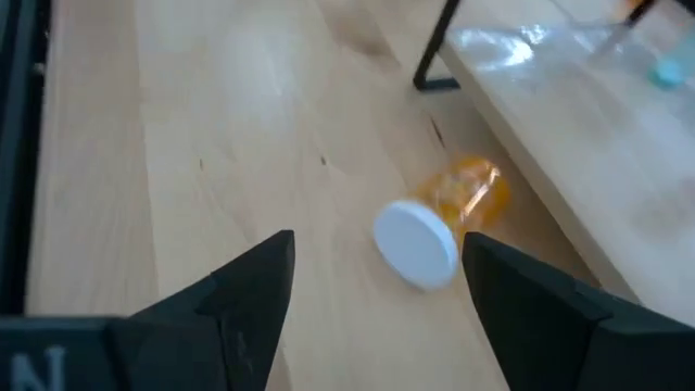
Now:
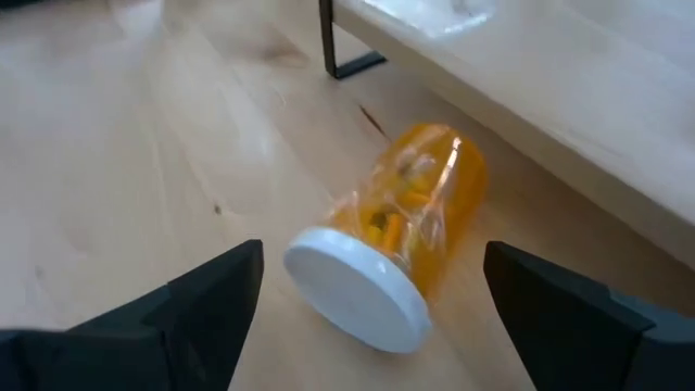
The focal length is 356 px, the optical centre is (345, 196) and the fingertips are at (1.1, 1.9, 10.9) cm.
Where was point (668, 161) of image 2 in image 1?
[615, 229]
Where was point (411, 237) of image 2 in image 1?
[461, 224]
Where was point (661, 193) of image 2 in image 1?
[606, 246]
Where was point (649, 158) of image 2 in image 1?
[606, 223]
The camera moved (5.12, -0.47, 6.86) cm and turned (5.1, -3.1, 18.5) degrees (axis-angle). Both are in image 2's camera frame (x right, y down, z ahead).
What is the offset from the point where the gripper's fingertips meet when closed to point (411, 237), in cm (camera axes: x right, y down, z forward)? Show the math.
Match in image 1: (461, 224)
Lens distortion: small
Corrected for the turn = (461, 224) rotated by (-5.1, 3.1, -18.5) degrees = (491, 214)
Shift in x = 491 - 411 = 80 px
Pixels from centre = 491 - 345 = 146 px
Depth = (focal length × move right - pixels from centre × move ahead) / shift = (356 × 5.12 - 146 × 6.86) / 80 = (1822.72 - 1001.56) / 80 = 821.16 / 80 = 10.3 cm
Right of the camera = (x - centre x) × depth / focal length = (411 - 345) × 10.3 / 356 = 1.9 cm
Down from the camera = (y - centre y) × depth / focal length = (237 - 196) × 10.3 / 356 = 1.2 cm
Offset = (right, down, depth) - fingertips = (1.9, 1.2, 10.3) - (1.1, 1.9, 10.9) = (0.8, -0.7, -0.6) cm
Is that point where the fingertips would close? yes
